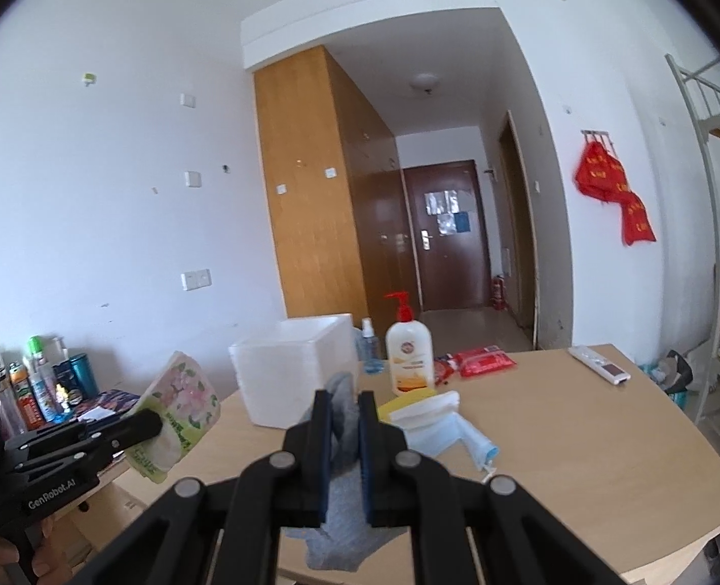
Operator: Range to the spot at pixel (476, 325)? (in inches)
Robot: 129.6
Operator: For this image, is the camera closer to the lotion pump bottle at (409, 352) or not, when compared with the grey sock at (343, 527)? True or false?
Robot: False
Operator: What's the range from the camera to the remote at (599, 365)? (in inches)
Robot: 18.5
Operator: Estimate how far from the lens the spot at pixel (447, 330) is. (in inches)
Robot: 130.8
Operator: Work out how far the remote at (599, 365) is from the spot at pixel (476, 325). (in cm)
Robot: 294.9
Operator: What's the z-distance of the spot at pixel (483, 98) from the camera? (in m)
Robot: 2.737
